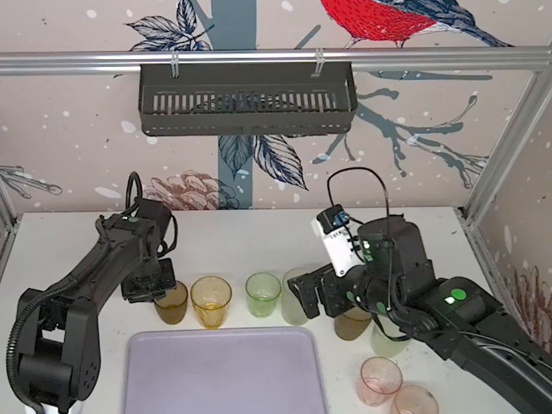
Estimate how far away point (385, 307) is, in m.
0.59
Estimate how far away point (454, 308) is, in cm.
51.9
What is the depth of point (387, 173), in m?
1.19
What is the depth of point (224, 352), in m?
0.99
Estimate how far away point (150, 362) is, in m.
0.98
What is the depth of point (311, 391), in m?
0.92
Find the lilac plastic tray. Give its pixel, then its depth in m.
(232, 396), 0.911 m
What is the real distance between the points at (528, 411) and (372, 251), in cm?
24.1
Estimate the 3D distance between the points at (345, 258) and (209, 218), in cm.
62.9
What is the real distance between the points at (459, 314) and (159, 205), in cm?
50.3
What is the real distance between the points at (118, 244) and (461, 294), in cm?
44.3
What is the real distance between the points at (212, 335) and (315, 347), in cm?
21.0
